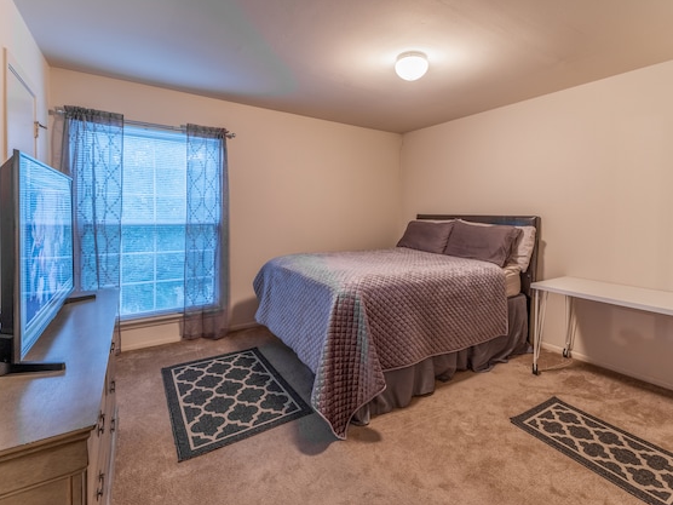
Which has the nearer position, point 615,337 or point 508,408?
point 508,408

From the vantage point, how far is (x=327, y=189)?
4.15m

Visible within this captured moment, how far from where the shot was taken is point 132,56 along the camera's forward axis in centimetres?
254

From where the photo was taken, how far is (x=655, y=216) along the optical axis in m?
2.45

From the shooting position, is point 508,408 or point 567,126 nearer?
point 508,408

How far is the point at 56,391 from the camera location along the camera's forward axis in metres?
0.99

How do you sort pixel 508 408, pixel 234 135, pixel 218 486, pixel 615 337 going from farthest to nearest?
1. pixel 234 135
2. pixel 615 337
3. pixel 508 408
4. pixel 218 486

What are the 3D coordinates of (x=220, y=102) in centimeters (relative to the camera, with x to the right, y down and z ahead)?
(-108, -141, 341)

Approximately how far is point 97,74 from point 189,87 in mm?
656

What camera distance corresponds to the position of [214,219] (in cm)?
338

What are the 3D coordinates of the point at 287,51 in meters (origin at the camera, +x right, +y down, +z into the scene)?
(-0.31, -1.31, 2.35)

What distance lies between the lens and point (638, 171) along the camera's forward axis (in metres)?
2.52

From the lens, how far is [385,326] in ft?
7.04

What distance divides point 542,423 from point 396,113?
303 cm

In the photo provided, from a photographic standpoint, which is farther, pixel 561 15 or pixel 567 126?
pixel 567 126

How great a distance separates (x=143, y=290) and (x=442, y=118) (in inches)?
136

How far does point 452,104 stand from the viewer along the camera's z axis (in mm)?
3376

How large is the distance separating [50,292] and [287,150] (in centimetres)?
275

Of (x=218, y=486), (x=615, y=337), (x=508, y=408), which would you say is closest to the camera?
(x=218, y=486)

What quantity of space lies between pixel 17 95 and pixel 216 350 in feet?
7.07

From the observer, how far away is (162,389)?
2488 millimetres

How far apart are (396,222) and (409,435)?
10.5 ft

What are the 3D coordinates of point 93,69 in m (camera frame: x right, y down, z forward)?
(-1.83, -1.39, 2.80)
